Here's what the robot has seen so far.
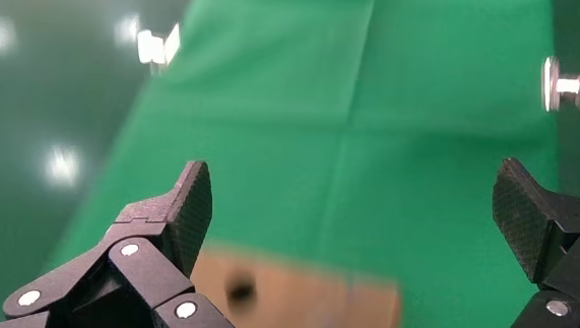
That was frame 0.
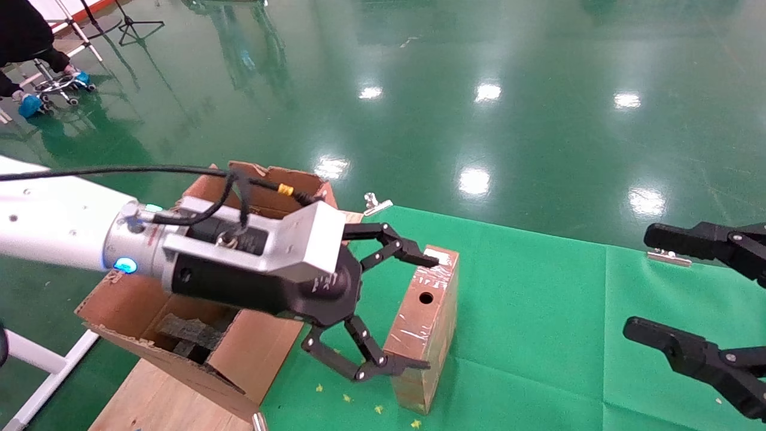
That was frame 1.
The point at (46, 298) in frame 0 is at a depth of 9.7 cm.
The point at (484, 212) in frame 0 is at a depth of 34.0 cm.
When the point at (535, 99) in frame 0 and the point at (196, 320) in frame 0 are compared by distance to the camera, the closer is the point at (196, 320) in frame 0.
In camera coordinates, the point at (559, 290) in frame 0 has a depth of 8.7 cm.
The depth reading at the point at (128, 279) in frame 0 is 9.8 cm.
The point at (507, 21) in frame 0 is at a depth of 40.8 cm.
